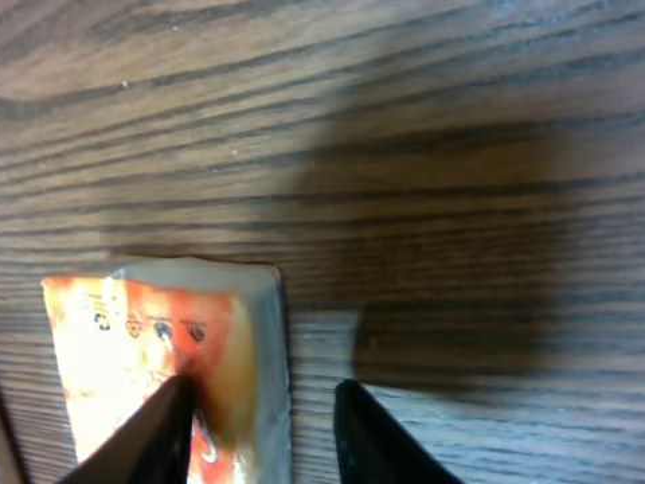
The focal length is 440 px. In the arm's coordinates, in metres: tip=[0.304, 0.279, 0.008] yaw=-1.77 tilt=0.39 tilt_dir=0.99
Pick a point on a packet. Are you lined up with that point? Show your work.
Packet: pixel (156, 317)
Going straight down, the gripper lands at: (266, 400)
Error right in the picture ≈ -0.023 m
Error up in the picture ≈ 0.018 m
Picture right, in the arm's axes = (cos(yaw), sin(yaw)) = (cos(-1.77), sin(-1.77)) = (-0.198, -0.980)
Picture up, in the arm's axes = (-sin(yaw), cos(yaw)) = (0.980, -0.198)
Move = error right × picture right + error up × picture up = -0.023 × (-0.198, -0.980) + 0.018 × (0.980, -0.198) = (0.022, 0.019) m
Goal = tip + move = (0.304, 0.279) + (0.022, 0.019) = (0.326, 0.298) m
Length of the move = √(0.022² + 0.019²) = 0.029 m
Lined up (within 0.02 m)? 0.029 ≥ 0.02, so no
